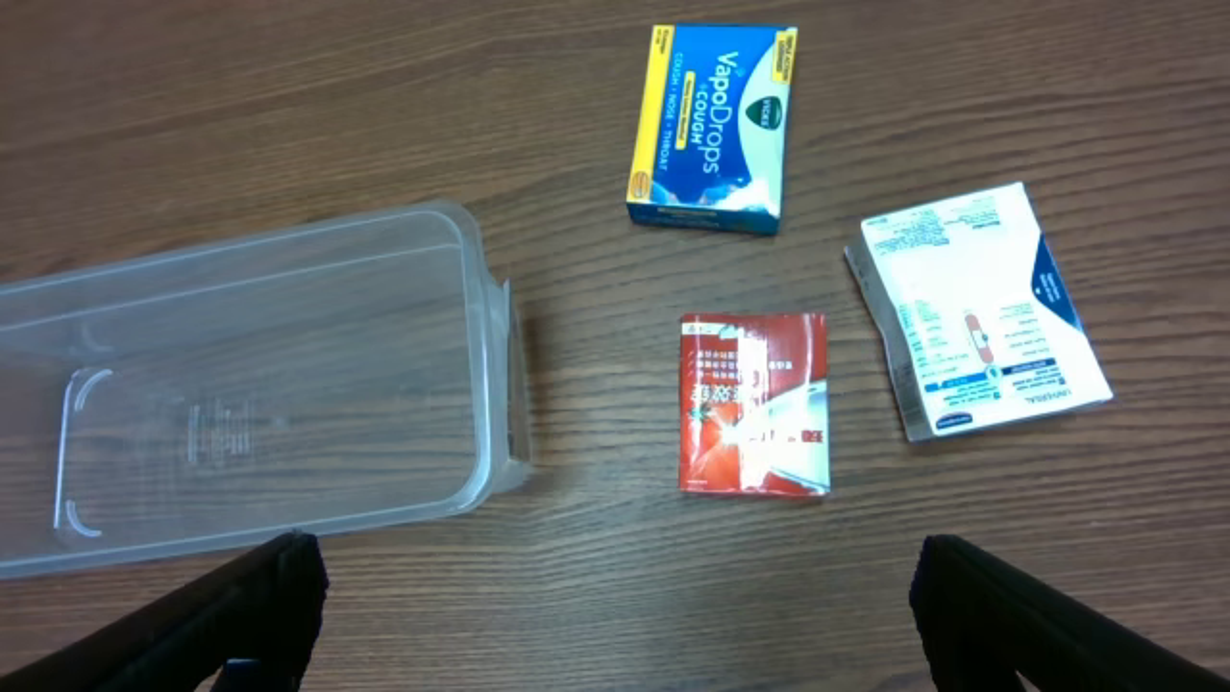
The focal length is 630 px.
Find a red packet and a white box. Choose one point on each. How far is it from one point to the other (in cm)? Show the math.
Red packet: pixel (754, 356), depth ≈ 30.3 cm
White box: pixel (992, 364), depth ≈ 27.7 cm
Gap across the image ≈ 10.1 cm
Depth gap = 30.3 - 27.7 = 2.6 cm
Distance = sqrt(gap across the image^2 + depth gap^2) = sqrt(10.1^2 + 2.6^2) = 10.4 cm
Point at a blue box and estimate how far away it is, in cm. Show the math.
Pixel: (706, 175)
Edge pixels: (640, 118), (785, 131)
Span in the image = sqrt((785 - 640)^2 + (131 - 118)^2) = 146 px
Actual span ≈ 7.8 cm
Depth = focal length * actual span / span in the image = 630 * 7.8 / 146 = 33.7 cm
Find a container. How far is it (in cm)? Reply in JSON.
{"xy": [262, 385], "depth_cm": 37.2}
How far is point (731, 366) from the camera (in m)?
0.303
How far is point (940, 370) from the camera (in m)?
0.278
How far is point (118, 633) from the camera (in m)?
0.064
